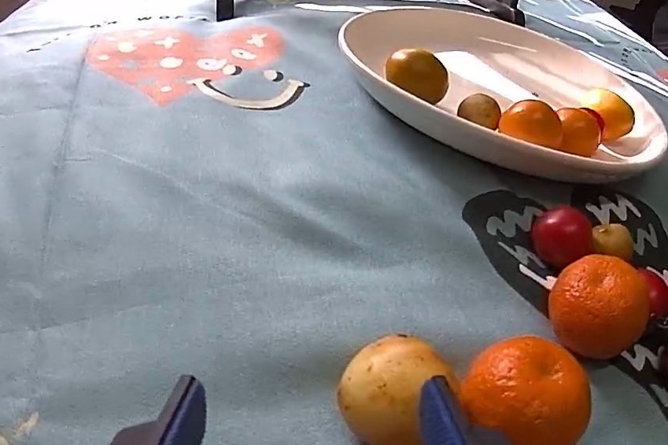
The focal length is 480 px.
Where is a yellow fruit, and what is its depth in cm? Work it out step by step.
Pixel: (382, 380)
Opposite edges: (362, 442), (424, 342)
Size in pixels = √((424 − 362)² + (442 − 342)²) = 118 px
Physical size ≈ 3.6 cm
Distance = focal length × physical size / size in pixels = 480 × 3.6 / 118 = 14.6 cm
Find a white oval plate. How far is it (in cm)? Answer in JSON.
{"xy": [496, 57], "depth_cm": 39.3}
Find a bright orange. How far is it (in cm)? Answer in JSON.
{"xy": [522, 387], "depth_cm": 13.1}
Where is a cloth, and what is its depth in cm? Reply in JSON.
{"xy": [72, 232], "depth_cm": 20.0}
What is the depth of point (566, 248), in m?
0.207
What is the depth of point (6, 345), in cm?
15.9
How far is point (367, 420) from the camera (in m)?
0.137
